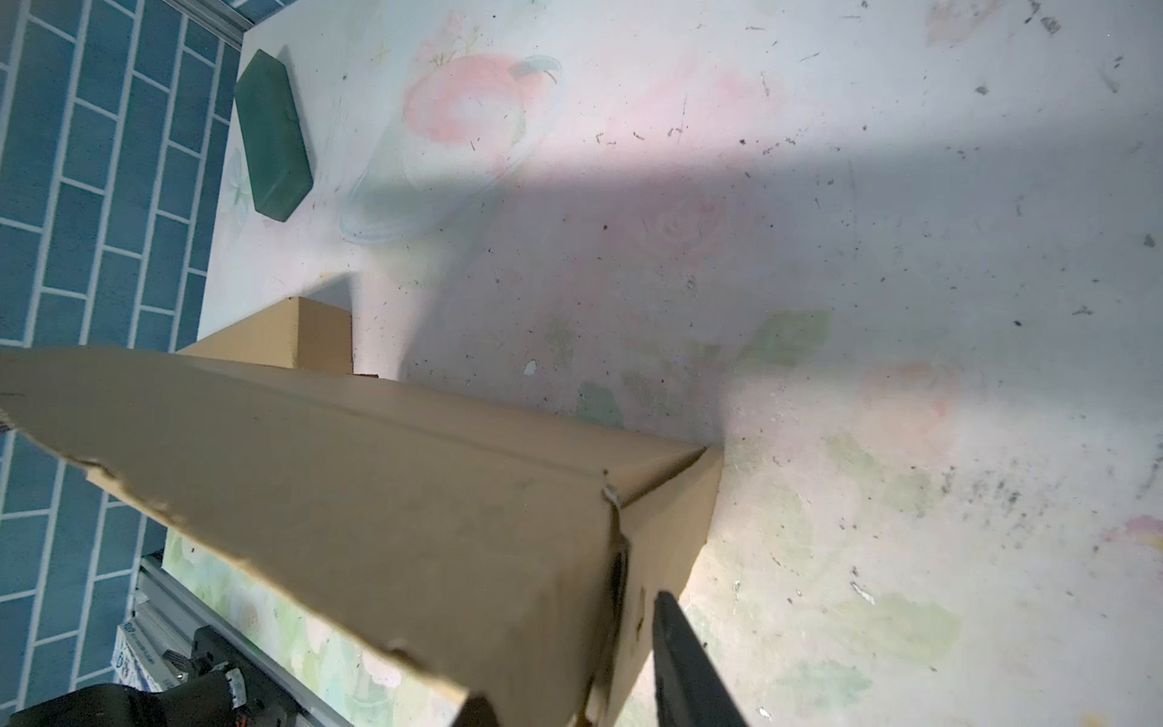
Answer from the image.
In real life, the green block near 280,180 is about 20.0 cm long.
